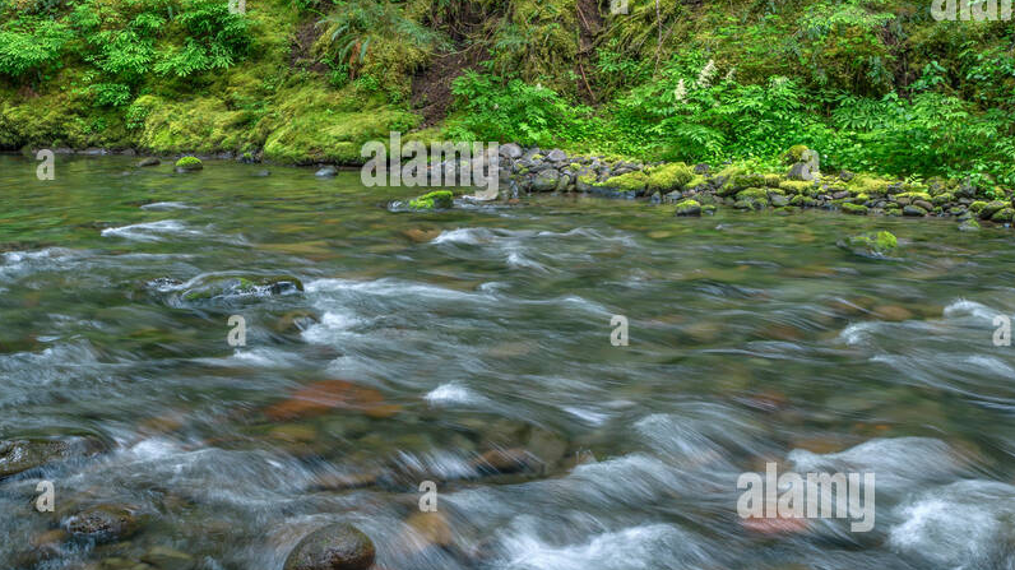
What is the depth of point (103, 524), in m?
3.56
